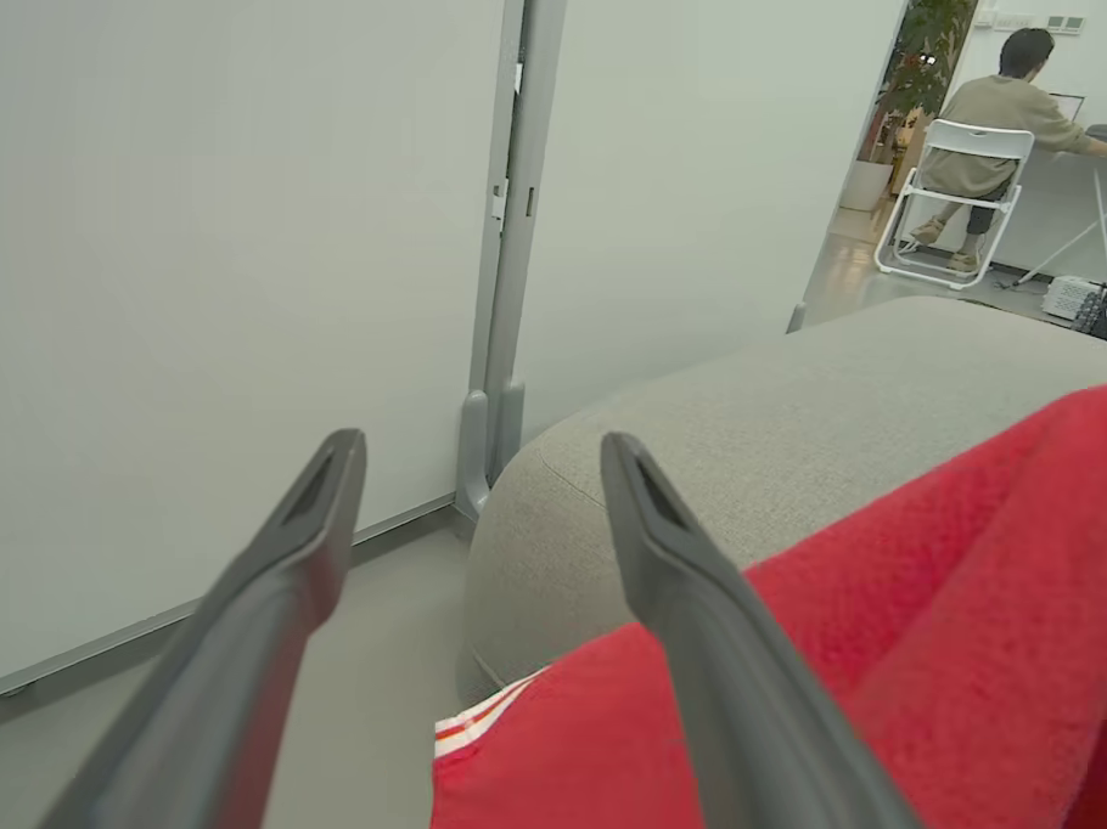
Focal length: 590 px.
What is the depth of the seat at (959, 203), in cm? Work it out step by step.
True size ≈ 52.6 cm
Endpoints: (906, 181), (1006, 223)
Size in pixels = √((1006 − 906)² + (223 − 181)²) = 108 px
Depth = focal length × true size / size in pixels = 590 × 52.6 / 108 = 287.4 cm
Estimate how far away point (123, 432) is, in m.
0.52
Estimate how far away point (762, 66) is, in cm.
90.8
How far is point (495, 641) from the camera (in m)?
0.53
